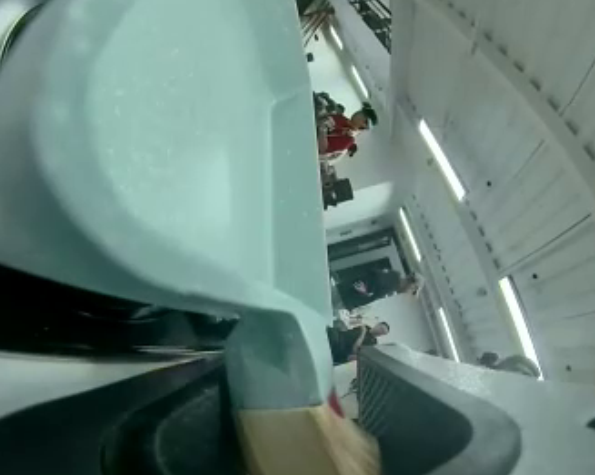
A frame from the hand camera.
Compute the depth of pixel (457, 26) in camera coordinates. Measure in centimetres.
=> 199.3 centimetres.
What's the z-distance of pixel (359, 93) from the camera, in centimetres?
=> 434.8 centimetres.
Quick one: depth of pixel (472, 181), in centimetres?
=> 305.9 centimetres.
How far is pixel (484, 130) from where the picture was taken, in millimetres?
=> 2458 millimetres.
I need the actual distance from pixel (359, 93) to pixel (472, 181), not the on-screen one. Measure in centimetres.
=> 248.6 centimetres.
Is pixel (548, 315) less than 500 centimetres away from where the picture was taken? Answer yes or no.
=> Yes.
